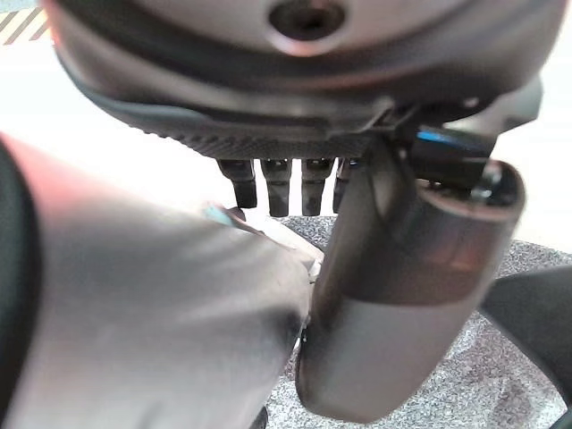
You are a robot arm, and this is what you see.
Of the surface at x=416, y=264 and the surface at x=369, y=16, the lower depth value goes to the surface at x=369, y=16.
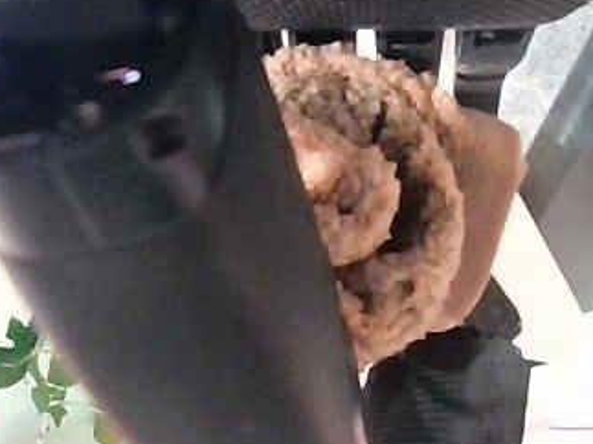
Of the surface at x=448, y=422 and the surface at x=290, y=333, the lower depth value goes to the surface at x=290, y=333.
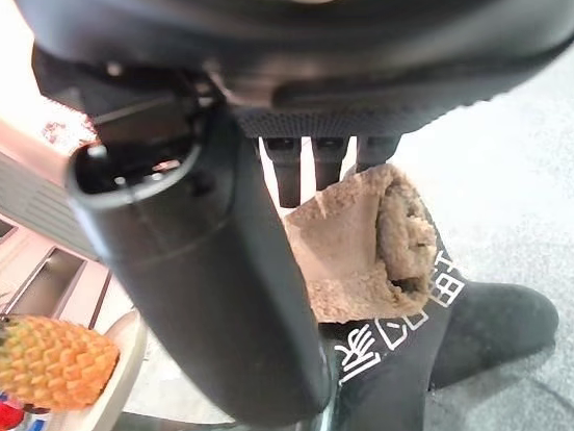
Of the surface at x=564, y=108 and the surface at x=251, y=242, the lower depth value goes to the surface at x=251, y=242.
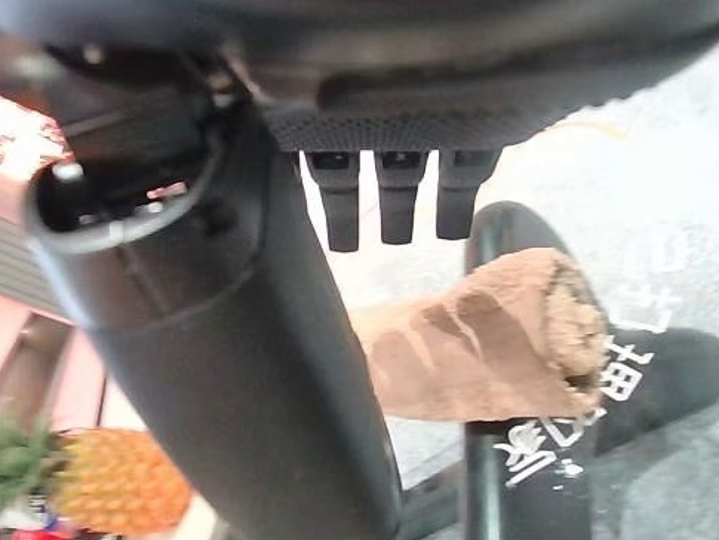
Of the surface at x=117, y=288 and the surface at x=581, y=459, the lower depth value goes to the surface at x=117, y=288.
